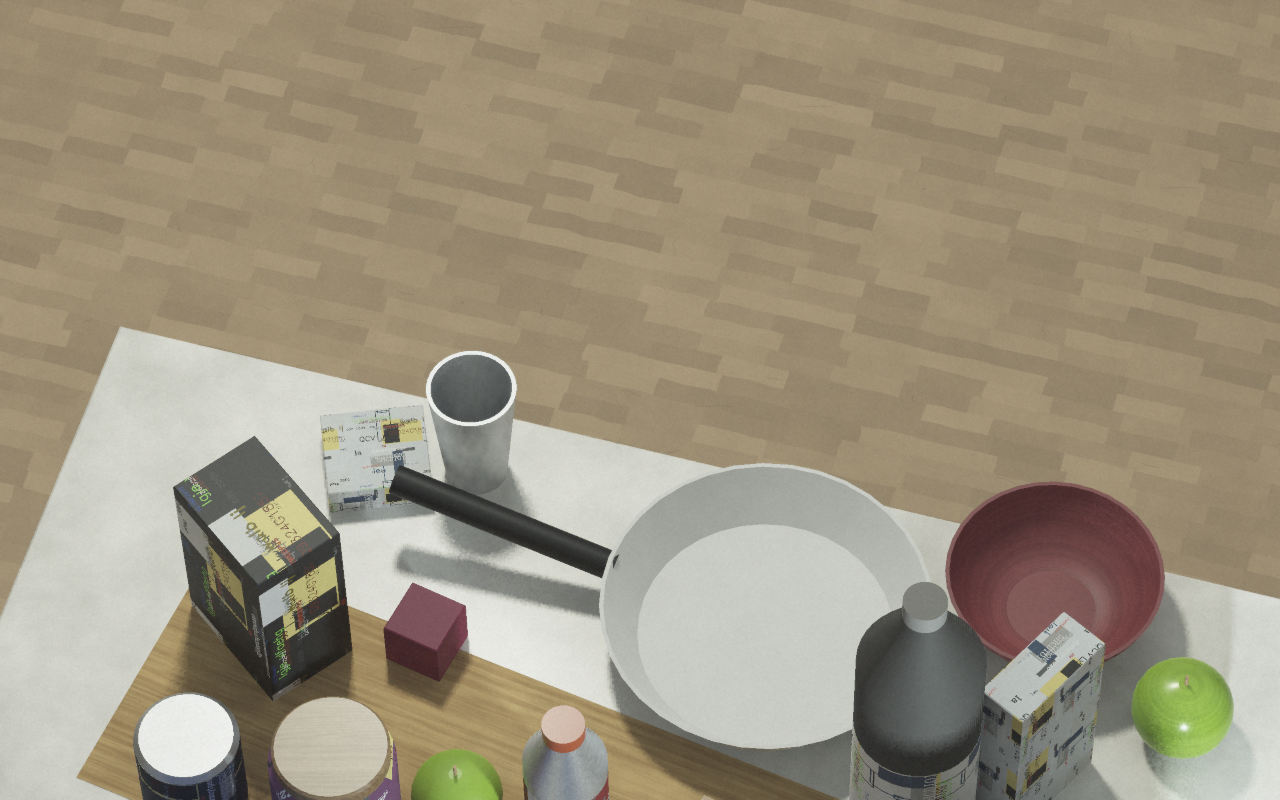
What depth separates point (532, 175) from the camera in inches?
200.10

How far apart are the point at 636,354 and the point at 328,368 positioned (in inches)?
11.53

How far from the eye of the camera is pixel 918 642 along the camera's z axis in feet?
11.318

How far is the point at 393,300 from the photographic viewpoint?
16.412ft

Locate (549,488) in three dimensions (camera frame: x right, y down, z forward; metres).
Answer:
(-0.067, 0.065, 3.858)

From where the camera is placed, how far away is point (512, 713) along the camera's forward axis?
3752 mm

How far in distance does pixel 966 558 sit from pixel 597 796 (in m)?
0.356

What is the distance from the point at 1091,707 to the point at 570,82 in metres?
1.633

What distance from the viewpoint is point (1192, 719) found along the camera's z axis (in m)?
3.675

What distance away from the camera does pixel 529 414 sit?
16.170 feet

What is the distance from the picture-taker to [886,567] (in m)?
3.797

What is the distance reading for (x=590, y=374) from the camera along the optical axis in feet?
16.250

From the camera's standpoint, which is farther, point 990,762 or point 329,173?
point 329,173

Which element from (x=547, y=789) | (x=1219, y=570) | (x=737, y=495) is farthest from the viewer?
(x=1219, y=570)

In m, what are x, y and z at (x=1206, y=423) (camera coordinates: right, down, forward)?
(0.533, 0.022, 4.915)

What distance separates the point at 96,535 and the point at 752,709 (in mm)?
504

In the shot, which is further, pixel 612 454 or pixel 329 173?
pixel 329 173
